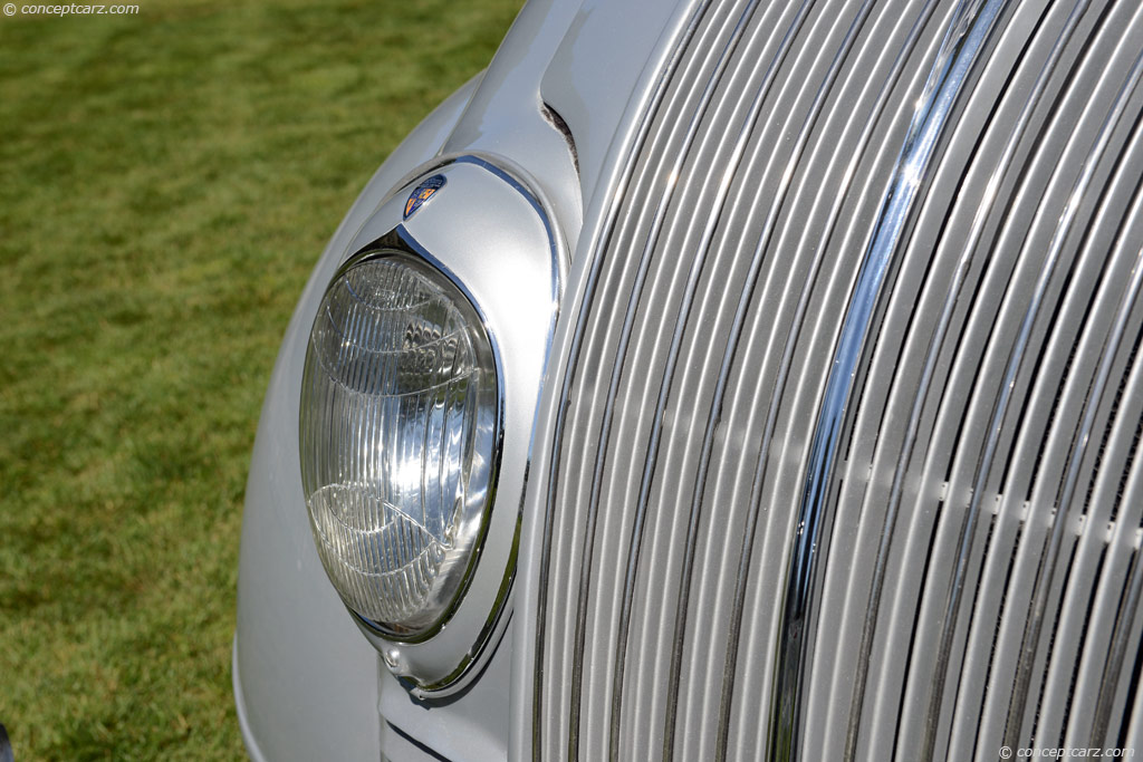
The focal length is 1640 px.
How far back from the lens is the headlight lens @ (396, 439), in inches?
40.0 inches, roughly.
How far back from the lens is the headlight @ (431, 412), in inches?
39.7 inches, roughly.
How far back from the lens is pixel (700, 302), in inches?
36.9 inches, roughly.
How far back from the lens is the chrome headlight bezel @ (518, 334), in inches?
39.1 inches, roughly.
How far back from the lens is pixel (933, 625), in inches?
33.4 inches, roughly.
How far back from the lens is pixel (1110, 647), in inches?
31.8 inches, roughly.
